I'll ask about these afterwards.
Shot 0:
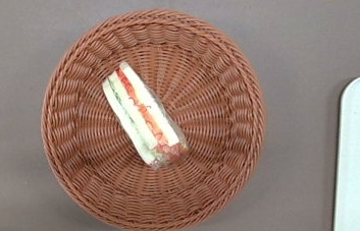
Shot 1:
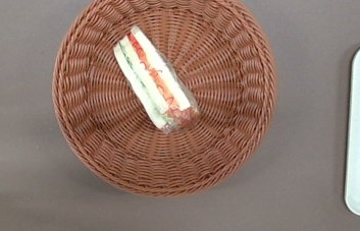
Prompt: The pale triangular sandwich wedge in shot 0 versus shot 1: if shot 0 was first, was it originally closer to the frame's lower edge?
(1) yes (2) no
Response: 1

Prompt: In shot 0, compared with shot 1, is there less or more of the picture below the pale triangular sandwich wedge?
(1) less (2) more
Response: 1

